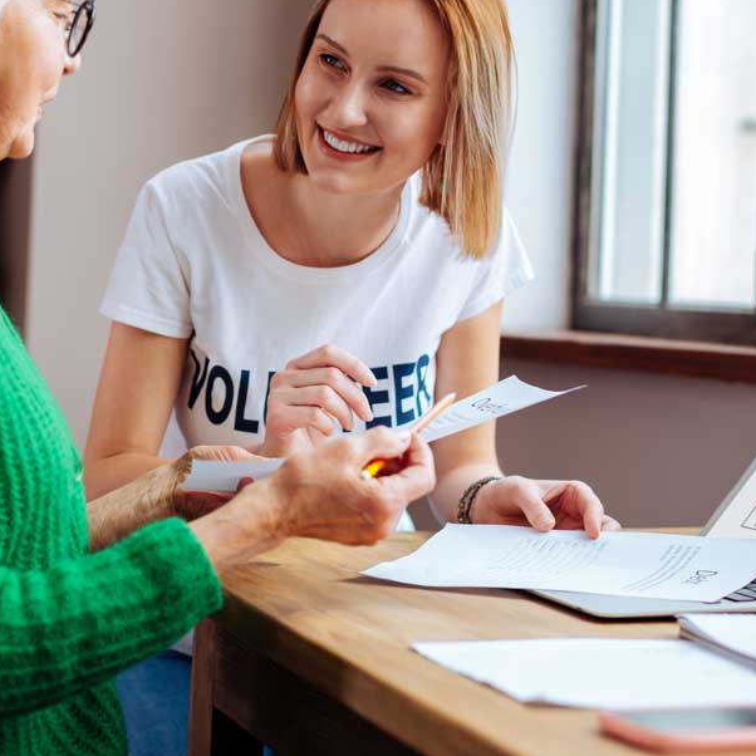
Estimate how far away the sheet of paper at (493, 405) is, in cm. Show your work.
Edge pixels: (425, 441), (580, 385)
Physical size ≈ 14.4 cm
Size in pixels = √((580 - 425)² + (441 - 385)²) = 165 px
Focal length ≈ 1330 px
Depth = focal length · physical size / size in pixels = 1330 · 14.4 / 165 = 116.1 cm
